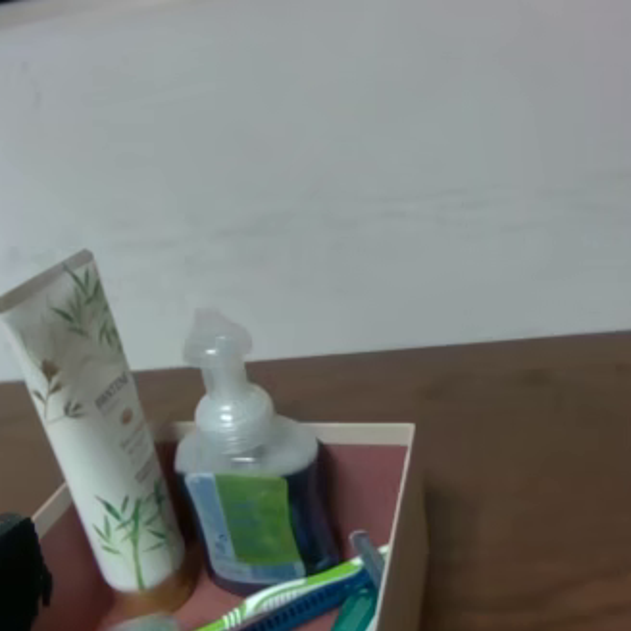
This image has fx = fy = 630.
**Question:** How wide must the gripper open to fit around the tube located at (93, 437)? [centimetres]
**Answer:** About 4.9cm.

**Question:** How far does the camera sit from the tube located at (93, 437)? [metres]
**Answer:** About 0.310m.

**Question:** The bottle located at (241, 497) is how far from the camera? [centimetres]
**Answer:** About 32.8cm.

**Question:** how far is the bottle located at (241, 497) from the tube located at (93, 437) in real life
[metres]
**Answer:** About 0.081m.

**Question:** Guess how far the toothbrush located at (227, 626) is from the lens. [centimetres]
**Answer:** About 31.3cm.

